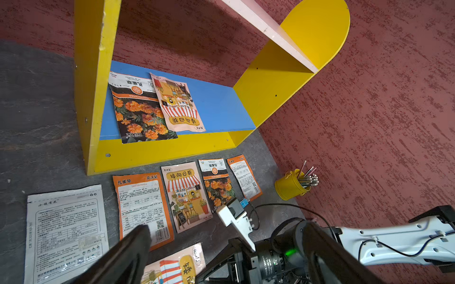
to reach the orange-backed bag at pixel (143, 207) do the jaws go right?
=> No.
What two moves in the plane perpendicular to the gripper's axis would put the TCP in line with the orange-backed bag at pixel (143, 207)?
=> It's 0.196 m to the left and 0.215 m down in the gripper's frame.
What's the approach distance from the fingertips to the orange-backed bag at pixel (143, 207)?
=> 0.209 m in the pointing direction.
